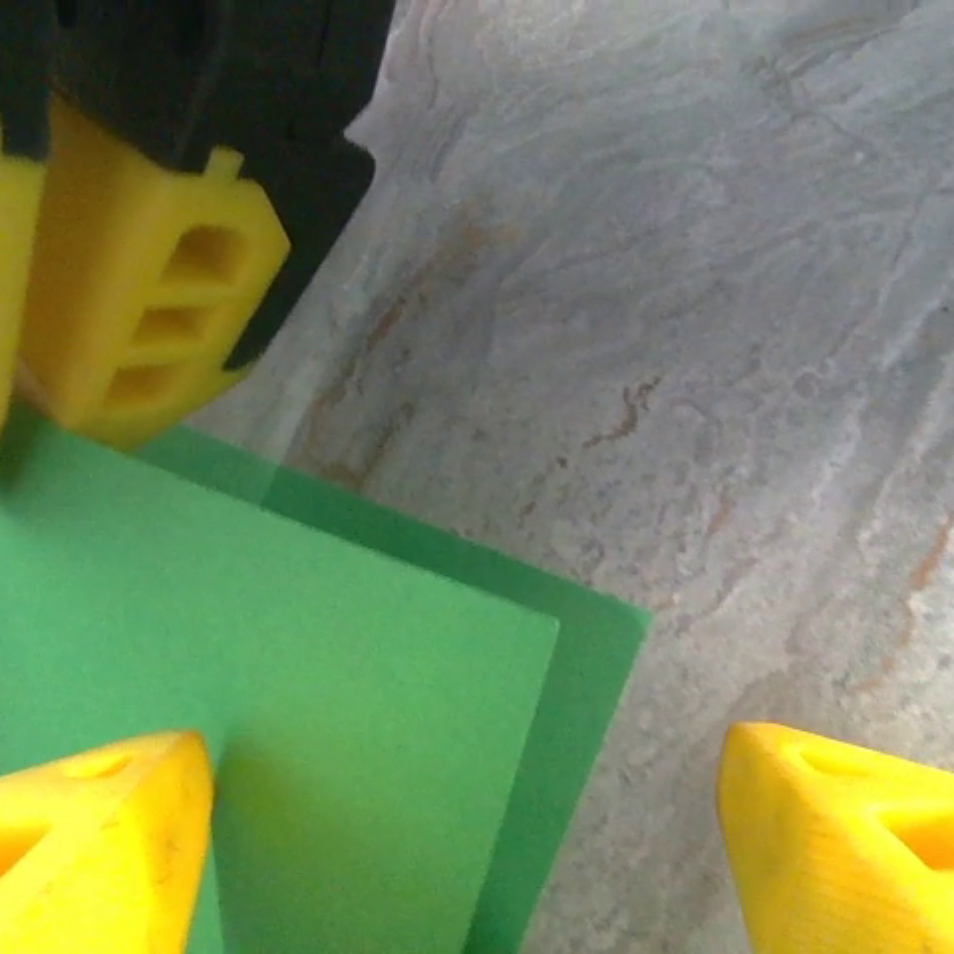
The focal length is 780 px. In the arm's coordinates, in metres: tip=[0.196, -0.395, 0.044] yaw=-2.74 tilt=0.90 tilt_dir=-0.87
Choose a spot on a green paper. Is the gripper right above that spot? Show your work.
Green paper: at (601, 631)
Going straight down, the gripper lands at: (460, 771)
Error right in the image ≈ 0.014 m
Error up in the image ≈ 0.020 m
Image right, in the arm's axes = (cos(yaw), sin(yaw)) = (cos(-2.74), sin(-2.74)) = (-0.920, -0.391)
Image up, in the arm's axes = (-sin(yaw), cos(yaw)) = (0.391, -0.920)
Move = error right · image right + error up · image up = 0.014 · (-0.920, -0.391) + 0.020 · (0.391, -0.920) = (-0.005, -0.024) m
Goal = tip + move = (0.196, -0.395) + (-0.005, -0.024) = (0.191, -0.419) m
Length of the move = √((-0.005)² + (-0.024)²) = 0.025 m
Lined up (within 0.02 m)? 0.025 ≥ 0.02, so no
